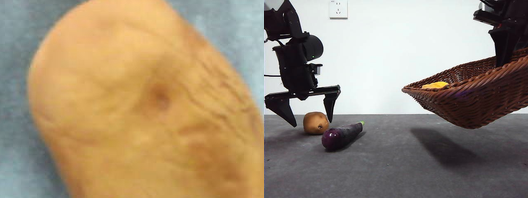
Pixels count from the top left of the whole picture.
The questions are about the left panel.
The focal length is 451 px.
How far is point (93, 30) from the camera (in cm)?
11.4
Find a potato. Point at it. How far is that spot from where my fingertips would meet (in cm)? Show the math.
Where the fingertips would meet: pixel (147, 159), depth ≈ 13.3 cm
Potato: pixel (160, 147), depth ≈ 11.1 cm
Ahead = object depth - fingertip depth = 11.1 - 13.3 = -2.2 cm
Right of the fingertips ≈ 0.3 cm
Down from the fingertips ≈ -0.7 cm
Distance = sqrt(ahead^2 + right^2 + down^2) = sqrt((-2.2)^2 + 0.3^2 + (-0.7)^2) = 2.3 cm
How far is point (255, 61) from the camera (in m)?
0.17
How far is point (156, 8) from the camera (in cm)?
11.8
